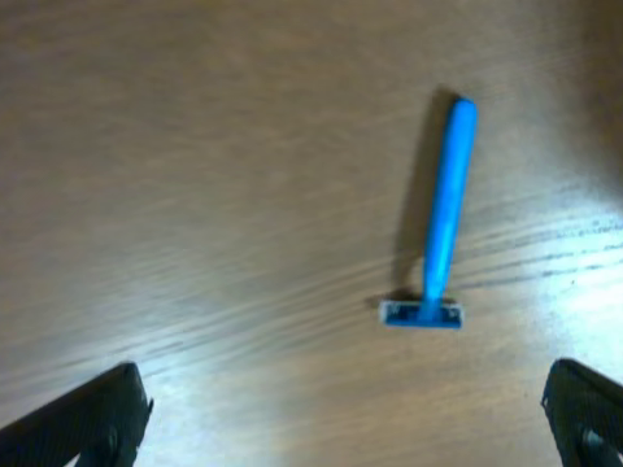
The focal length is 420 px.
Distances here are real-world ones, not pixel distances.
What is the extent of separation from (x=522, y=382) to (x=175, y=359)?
0.201m

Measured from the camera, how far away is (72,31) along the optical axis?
17.8 cm

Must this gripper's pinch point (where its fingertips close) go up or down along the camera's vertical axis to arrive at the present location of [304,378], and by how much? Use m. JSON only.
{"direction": "down", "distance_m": 0.049}

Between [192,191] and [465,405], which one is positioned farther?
[465,405]

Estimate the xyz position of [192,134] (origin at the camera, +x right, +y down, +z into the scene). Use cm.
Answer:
(-5.2, -4.4, 19.2)

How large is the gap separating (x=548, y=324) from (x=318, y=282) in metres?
0.129

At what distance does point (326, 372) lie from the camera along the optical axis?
0.793ft

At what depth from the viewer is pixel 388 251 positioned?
20.9 centimetres

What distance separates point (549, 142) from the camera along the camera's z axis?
182mm

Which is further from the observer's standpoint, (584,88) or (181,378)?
(181,378)

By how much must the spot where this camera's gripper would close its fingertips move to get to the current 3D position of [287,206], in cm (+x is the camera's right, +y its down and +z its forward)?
(-1.9, -4.7, 10.8)

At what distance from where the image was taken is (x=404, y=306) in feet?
0.708

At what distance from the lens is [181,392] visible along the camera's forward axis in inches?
9.94

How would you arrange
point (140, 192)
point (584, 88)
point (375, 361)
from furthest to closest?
point (375, 361), point (140, 192), point (584, 88)

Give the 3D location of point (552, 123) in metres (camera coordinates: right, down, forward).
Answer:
(0.108, -0.049, 0.179)

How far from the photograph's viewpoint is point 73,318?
23.5 cm

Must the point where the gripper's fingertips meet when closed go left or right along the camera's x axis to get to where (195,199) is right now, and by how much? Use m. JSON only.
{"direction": "left", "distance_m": 0.062}

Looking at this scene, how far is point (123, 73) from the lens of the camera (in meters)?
0.183

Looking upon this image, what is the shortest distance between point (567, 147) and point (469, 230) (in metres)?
0.058

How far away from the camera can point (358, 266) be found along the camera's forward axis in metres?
0.213

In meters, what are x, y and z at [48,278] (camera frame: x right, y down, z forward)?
(-0.133, 0.023, 0.226)

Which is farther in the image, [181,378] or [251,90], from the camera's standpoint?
[181,378]

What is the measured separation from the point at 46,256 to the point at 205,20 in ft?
0.460

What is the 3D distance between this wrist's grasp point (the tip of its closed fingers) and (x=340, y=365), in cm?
15.0

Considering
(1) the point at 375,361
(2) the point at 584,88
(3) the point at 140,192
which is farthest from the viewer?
(1) the point at 375,361

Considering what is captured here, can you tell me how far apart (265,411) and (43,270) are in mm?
143

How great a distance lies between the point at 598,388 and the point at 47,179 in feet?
0.738
